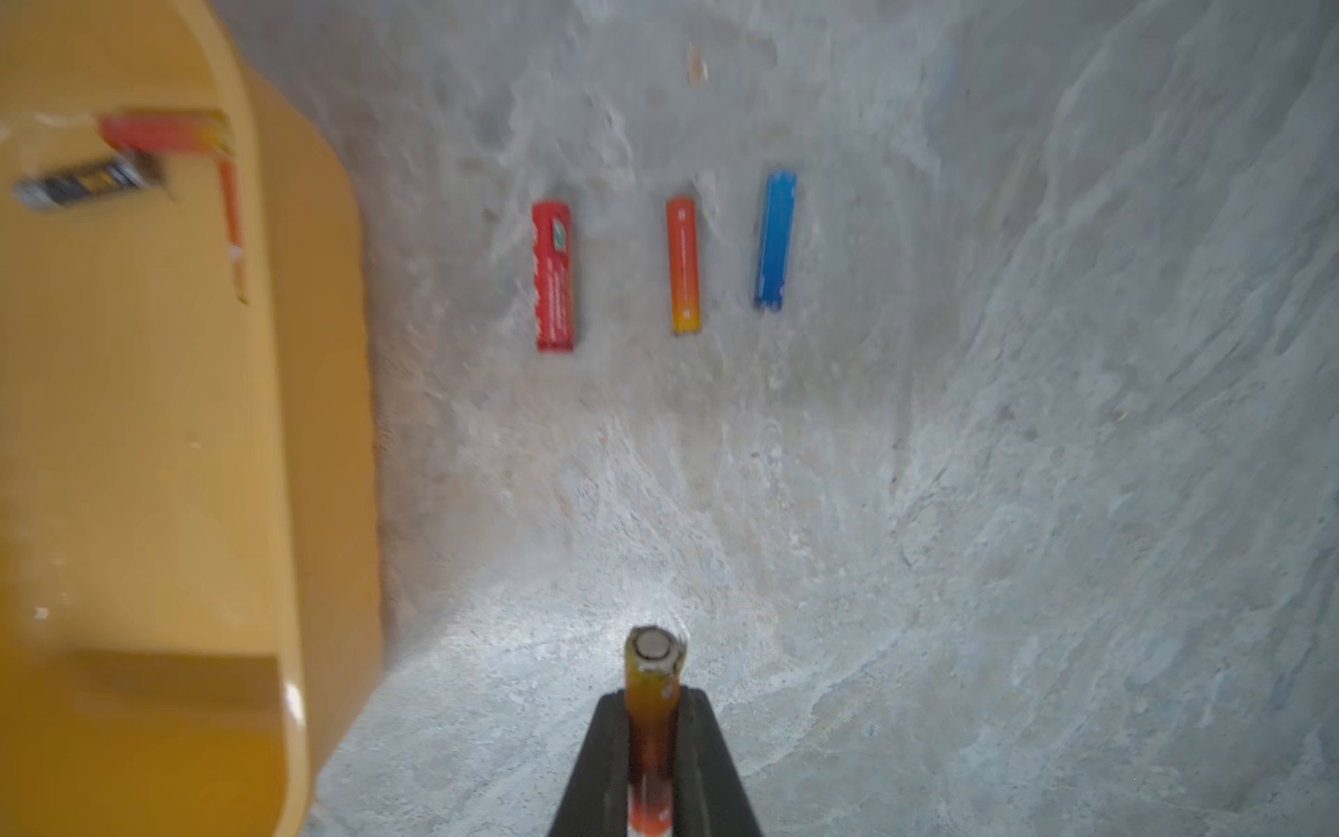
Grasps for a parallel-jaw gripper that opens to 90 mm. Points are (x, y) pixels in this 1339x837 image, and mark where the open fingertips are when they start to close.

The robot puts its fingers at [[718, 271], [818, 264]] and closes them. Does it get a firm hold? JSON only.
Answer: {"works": true}

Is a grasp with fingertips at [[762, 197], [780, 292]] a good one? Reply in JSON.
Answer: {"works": false, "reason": "too_narrow"}

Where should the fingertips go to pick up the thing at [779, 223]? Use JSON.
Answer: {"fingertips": [[727, 241], [814, 250]]}

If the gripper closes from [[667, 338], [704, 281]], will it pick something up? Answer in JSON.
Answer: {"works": false, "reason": "slips"}

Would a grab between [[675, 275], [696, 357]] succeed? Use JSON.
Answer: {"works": false, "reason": "finger_hits_object"}

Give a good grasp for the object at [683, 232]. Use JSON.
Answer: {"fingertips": [[640, 276], [726, 268]]}

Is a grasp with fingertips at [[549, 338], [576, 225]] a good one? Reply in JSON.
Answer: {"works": false, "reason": "too_narrow"}

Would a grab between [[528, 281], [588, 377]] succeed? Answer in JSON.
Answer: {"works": false, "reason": "slips"}

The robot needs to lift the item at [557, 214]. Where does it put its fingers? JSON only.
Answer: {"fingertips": [[510, 281], [603, 281]]}

